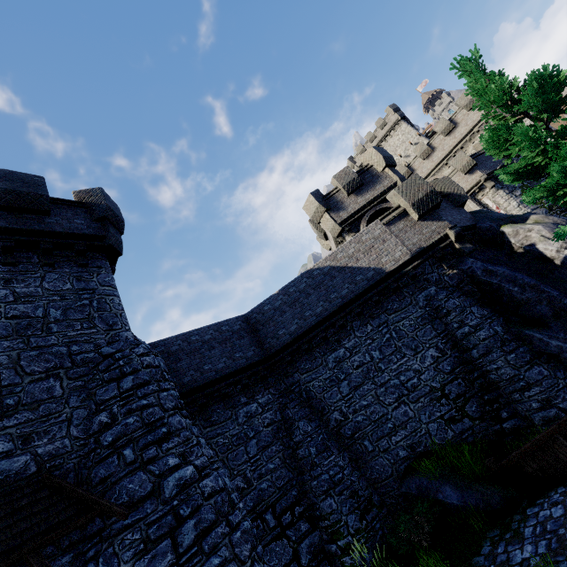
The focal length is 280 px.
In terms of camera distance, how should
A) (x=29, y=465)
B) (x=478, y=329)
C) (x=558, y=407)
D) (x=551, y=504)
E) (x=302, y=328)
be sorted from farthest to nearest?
(x=302, y=328), (x=478, y=329), (x=558, y=407), (x=551, y=504), (x=29, y=465)

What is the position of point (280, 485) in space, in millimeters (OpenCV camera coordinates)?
(-119, 7782, 10898)

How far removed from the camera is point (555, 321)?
9.98 m

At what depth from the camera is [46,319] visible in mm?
8680

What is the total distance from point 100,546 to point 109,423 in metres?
2.54

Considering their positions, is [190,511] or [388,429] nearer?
[190,511]

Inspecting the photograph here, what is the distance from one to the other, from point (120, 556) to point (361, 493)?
7.92m

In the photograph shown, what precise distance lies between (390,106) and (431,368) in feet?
165

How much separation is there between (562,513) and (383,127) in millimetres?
54304

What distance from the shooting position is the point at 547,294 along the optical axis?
10.3 meters

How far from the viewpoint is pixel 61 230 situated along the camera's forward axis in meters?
10.5

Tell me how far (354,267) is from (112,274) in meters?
10.5

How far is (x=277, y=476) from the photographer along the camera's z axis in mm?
11070

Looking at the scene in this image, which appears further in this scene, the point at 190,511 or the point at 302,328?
the point at 302,328

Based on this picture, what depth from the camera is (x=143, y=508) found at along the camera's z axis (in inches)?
254

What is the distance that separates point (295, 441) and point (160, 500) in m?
6.35

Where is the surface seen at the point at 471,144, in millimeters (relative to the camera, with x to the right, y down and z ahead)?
(20555, -15138, 30953)

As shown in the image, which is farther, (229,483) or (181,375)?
(181,375)

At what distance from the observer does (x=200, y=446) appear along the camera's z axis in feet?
27.3

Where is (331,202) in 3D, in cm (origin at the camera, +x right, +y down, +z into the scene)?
(341, -572, 2002)

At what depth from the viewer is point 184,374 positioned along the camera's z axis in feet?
38.6

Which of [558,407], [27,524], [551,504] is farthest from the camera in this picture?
[558,407]

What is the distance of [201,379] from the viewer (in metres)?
11.9
